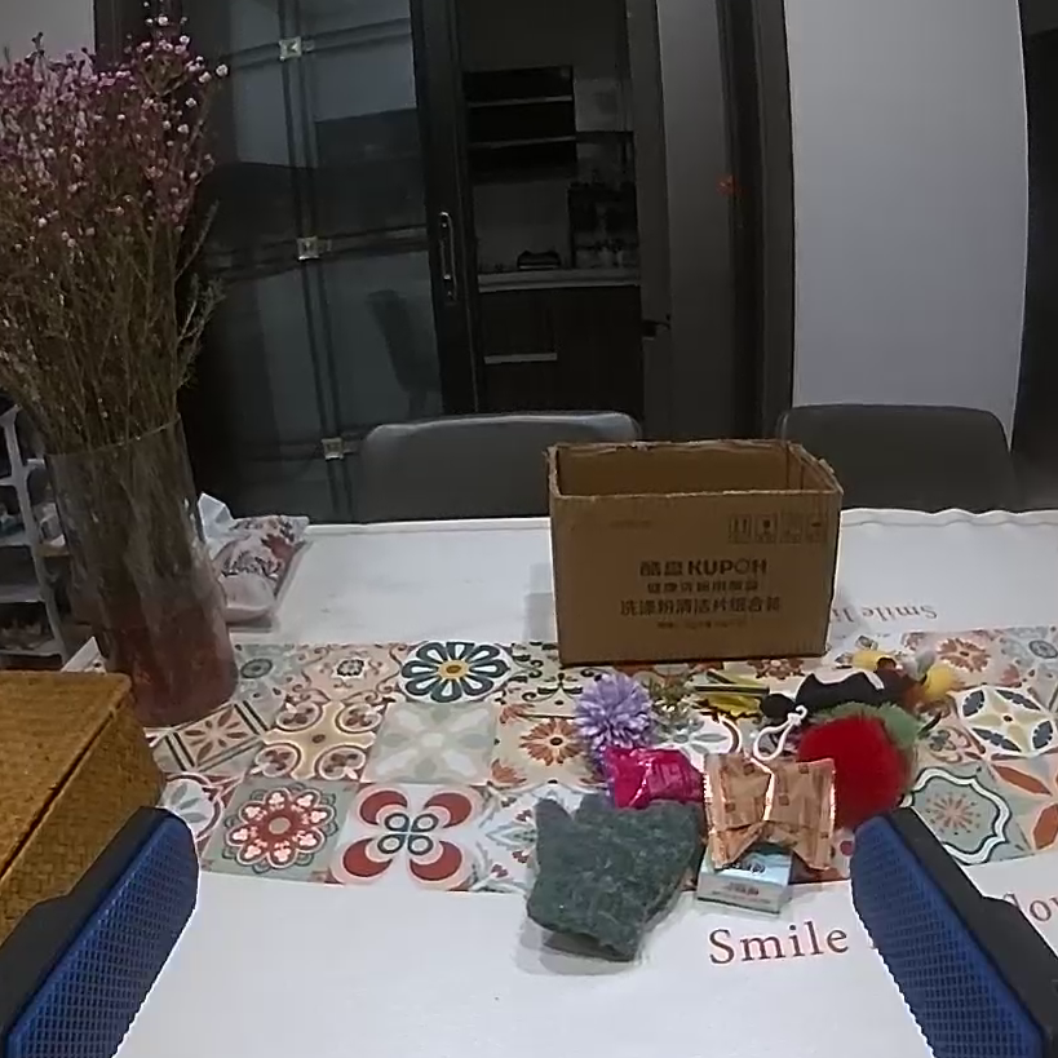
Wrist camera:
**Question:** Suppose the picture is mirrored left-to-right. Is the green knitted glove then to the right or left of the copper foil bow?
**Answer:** right

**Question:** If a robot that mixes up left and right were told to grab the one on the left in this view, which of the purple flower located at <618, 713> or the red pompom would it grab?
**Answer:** the red pompom

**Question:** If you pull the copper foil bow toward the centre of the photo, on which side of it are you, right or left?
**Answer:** left

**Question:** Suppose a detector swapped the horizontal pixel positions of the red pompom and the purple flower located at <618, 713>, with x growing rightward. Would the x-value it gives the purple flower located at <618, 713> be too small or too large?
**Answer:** too large

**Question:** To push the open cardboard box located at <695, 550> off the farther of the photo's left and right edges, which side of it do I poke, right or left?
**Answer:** right

